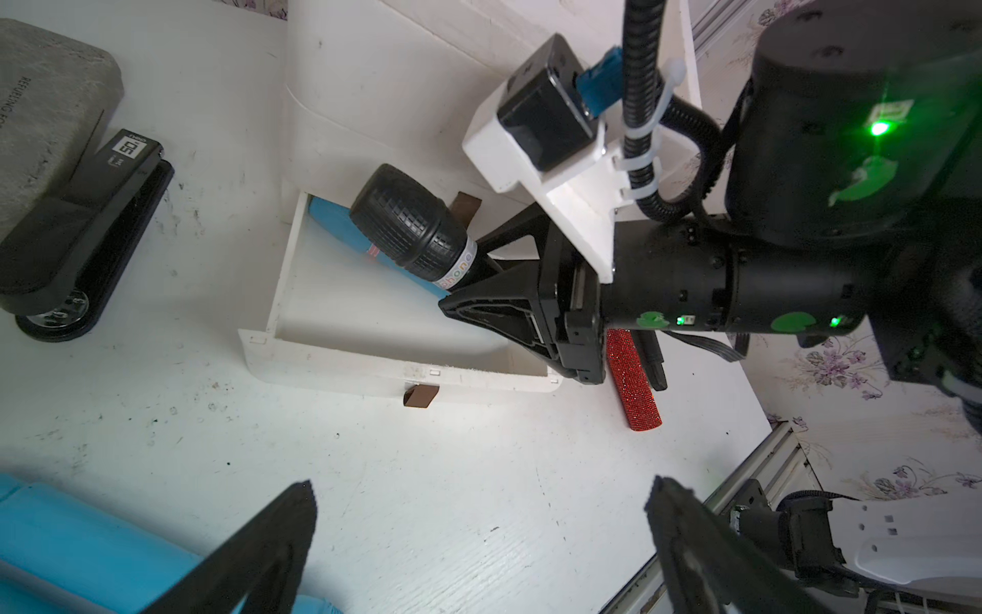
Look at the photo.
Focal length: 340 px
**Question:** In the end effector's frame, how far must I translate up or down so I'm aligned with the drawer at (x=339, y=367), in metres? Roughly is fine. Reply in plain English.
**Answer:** For the arm to point straight at the drawer at (x=339, y=367), its up/down shift in the tool frame is 0.06m down.

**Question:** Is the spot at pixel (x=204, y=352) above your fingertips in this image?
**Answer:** Yes.

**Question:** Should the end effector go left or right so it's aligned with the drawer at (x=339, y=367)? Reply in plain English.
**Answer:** Aligning the TCP with the drawer at (x=339, y=367) requires a shift to the left.

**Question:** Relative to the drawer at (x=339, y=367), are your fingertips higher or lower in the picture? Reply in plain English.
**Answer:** In the picture, the fingertips appear lower than the drawer at (x=339, y=367).

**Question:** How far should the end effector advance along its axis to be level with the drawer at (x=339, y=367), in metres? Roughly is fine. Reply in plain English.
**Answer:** The along-axis distance from the fingertips to the drawer at (x=339, y=367) works out to 0.13m.

